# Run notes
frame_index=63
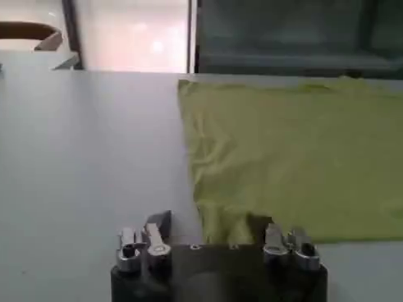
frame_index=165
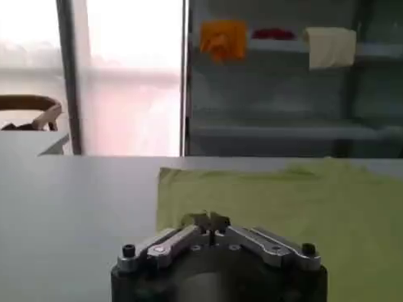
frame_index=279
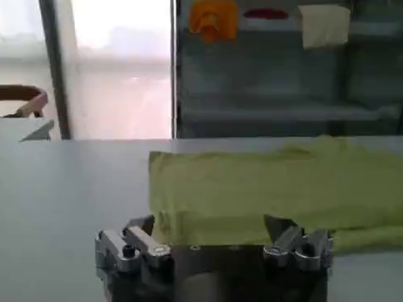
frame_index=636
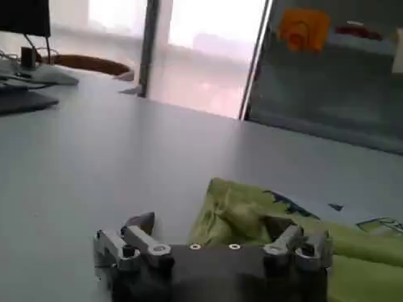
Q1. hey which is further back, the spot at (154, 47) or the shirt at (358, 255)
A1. spot at (154, 47)

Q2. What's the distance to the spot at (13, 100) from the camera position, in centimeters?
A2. 42.0

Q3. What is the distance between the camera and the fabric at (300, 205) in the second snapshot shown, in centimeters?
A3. 44.3

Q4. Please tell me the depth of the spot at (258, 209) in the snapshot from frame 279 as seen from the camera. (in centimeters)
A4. 34.7

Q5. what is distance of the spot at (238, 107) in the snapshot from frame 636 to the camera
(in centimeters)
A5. 173.9

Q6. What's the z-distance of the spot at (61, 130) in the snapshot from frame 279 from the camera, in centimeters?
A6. 167.9

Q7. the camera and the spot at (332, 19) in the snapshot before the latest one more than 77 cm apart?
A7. yes

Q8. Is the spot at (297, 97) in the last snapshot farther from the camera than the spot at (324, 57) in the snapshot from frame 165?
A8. yes

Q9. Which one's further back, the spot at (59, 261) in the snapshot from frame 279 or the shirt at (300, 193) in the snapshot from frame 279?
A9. shirt at (300, 193) in the snapshot from frame 279

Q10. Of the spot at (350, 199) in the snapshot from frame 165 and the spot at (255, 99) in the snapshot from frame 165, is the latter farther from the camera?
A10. yes

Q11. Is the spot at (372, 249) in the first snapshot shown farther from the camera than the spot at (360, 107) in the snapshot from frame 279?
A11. no

